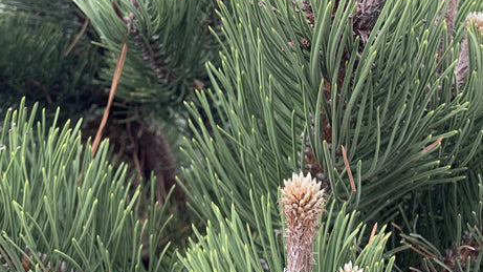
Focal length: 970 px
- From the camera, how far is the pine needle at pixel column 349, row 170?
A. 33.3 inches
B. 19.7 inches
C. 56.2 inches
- B.
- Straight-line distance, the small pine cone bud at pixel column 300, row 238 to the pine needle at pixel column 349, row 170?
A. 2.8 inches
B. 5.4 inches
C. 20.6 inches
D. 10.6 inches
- A.
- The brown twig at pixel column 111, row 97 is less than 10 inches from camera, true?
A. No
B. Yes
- A.
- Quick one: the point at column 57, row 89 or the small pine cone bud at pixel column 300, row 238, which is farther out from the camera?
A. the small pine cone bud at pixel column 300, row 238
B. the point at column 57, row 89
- B.
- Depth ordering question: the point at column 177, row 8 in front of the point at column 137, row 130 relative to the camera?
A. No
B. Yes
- B.
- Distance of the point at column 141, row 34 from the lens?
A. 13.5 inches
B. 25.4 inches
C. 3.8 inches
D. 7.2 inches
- B.
